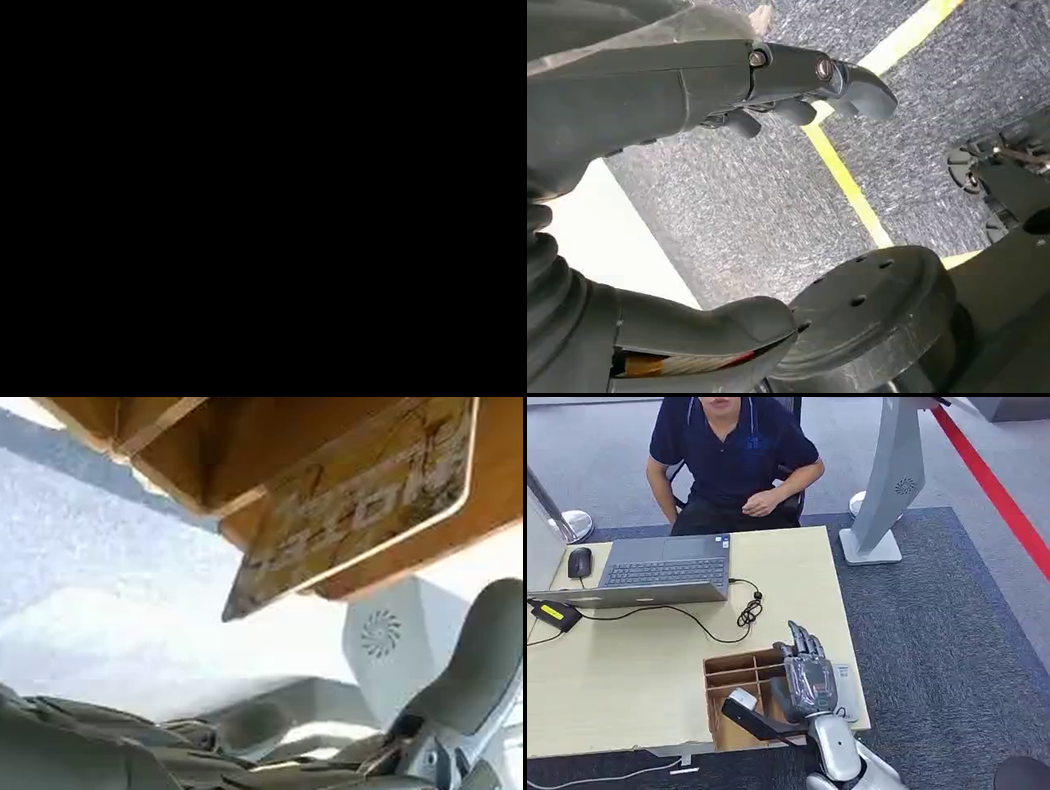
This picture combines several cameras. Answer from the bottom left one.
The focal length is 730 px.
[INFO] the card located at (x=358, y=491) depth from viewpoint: 14.0 cm
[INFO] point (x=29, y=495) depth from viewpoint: 180.6 cm
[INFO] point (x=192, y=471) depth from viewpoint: 17.4 cm
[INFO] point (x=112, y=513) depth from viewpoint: 190.7 cm
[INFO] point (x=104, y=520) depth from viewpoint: 194.2 cm
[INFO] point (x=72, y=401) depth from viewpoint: 15.5 cm
